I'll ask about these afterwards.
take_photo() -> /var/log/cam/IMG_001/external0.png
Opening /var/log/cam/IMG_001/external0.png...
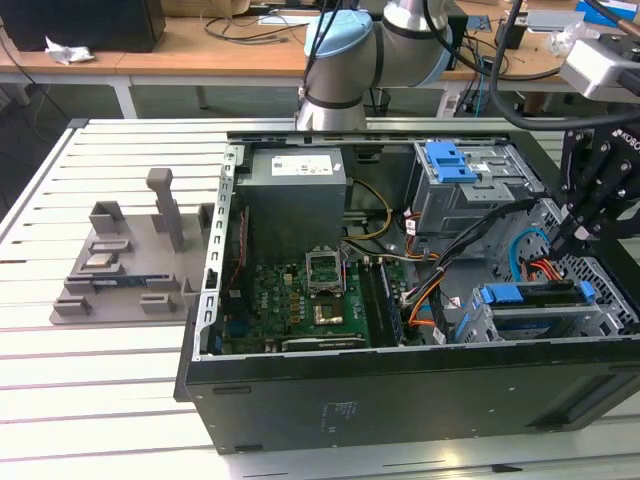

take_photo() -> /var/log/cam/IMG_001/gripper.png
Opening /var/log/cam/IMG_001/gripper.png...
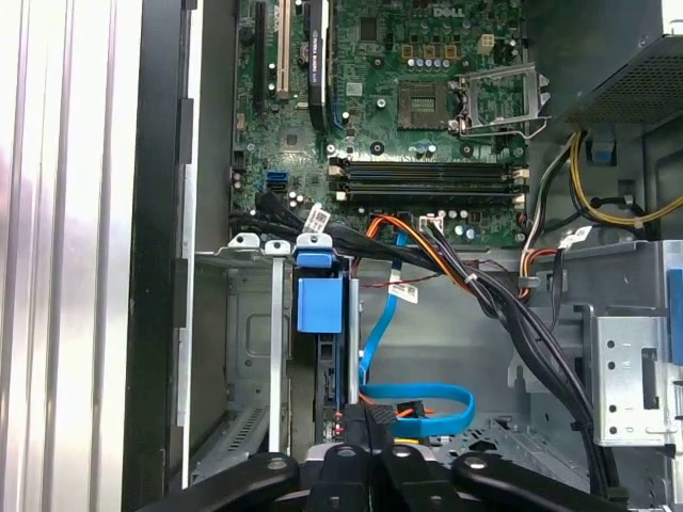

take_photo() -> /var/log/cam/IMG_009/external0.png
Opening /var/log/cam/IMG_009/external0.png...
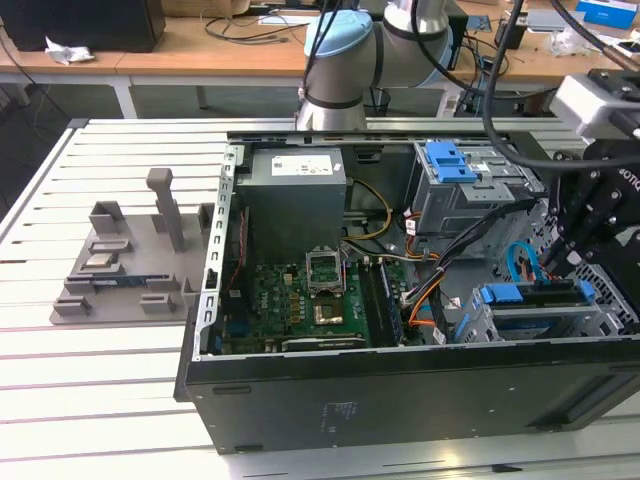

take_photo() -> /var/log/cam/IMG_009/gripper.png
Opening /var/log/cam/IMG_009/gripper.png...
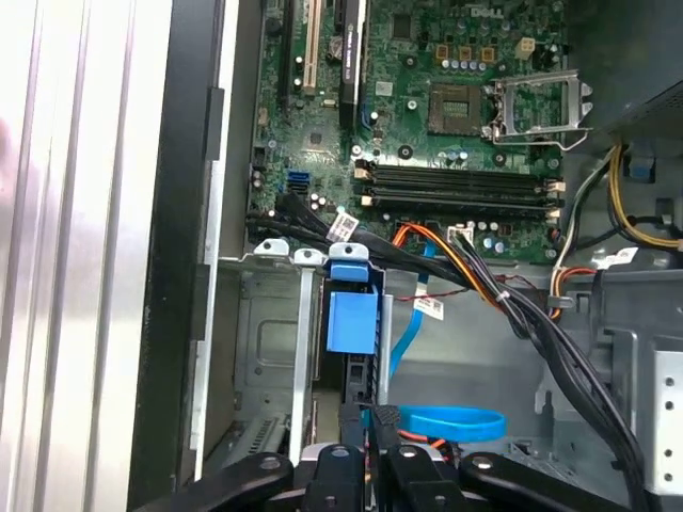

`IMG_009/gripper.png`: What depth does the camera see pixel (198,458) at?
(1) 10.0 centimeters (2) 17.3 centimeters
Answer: (2)
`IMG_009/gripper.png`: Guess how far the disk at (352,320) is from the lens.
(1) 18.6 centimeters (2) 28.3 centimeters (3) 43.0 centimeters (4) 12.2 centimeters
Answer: (1)
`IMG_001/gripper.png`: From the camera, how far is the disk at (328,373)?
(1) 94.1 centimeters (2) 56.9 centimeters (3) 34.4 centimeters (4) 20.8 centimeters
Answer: (4)
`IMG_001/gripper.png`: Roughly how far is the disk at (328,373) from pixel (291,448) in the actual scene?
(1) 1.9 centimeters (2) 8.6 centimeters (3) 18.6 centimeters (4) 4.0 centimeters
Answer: (4)
